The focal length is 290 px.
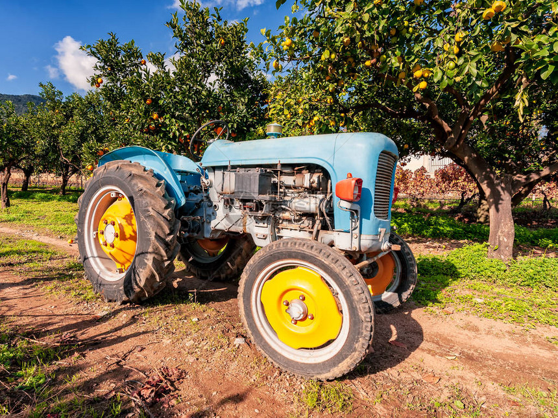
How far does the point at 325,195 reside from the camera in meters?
2.79

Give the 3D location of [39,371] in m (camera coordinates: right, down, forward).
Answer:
(-1.74, 1.18, 2.10)

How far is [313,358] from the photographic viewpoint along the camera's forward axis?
2.29 meters

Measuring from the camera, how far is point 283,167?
2994 millimetres

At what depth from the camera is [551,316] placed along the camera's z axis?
3508 millimetres

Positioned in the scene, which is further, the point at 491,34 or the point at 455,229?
the point at 455,229

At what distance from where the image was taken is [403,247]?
3633 millimetres

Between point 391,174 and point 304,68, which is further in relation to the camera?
point 304,68

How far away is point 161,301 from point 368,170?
284cm

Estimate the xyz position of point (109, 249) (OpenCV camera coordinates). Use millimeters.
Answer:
(-2106, 509, 3615)

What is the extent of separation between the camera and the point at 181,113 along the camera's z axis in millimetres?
6047

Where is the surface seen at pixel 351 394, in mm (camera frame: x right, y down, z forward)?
(523, 1340, 2096)

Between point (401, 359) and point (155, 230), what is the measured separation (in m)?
2.66

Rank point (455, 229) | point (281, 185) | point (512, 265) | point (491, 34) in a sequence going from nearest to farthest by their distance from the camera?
point (281, 185), point (491, 34), point (512, 265), point (455, 229)

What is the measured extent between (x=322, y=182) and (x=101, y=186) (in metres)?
2.72

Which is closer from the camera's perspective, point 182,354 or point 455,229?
point 182,354

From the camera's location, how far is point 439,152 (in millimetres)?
10625

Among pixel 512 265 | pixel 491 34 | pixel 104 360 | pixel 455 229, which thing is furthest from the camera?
pixel 455 229

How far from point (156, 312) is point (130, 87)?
517 cm

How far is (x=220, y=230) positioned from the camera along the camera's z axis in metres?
3.54

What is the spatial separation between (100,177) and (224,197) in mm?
1618

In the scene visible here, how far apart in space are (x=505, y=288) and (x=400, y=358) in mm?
3125

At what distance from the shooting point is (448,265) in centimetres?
531
